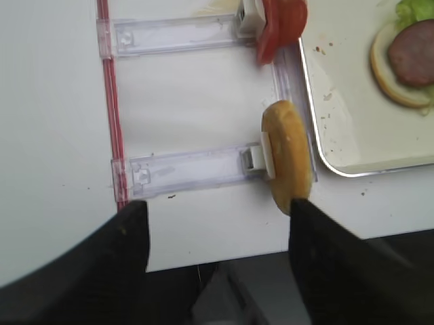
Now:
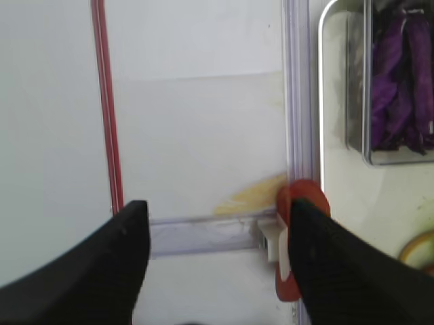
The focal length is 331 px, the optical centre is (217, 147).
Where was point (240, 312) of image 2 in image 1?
[227, 111]
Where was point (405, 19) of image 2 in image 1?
out of view
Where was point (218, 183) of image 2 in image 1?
out of view
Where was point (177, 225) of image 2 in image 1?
[159, 27]
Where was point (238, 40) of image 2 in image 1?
out of view
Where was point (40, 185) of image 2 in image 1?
out of view
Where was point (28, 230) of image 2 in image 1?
[14, 34]
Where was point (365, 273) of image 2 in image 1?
on the gripper
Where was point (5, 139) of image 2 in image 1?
out of view
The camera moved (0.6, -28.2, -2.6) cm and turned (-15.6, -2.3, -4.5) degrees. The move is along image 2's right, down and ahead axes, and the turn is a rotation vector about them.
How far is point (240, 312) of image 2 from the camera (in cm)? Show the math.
Match in image 1: (227, 111)
Lens distortion: small
With the camera's turn undone = (227, 111) rotated by (15.6, 2.3, 4.5) degrees = (248, 16)
Parallax in y = 16 − 312 = -296 px
Pixels from centre = 16 − 147 = -131 px
Depth = (focal length × move down − pixels from centre × move ahead) ÷ parallax = (331 × (-28.2) − (-131) × (-2.6)) ÷ (-296) = (-9334.2 − 340.6) ÷ (-296) = -9674.8 ÷ (-296) = 32.7 cm
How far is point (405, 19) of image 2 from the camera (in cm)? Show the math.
Match in image 1: out of view, so can't triangulate
Depth by eye ≈ 26.3 cm
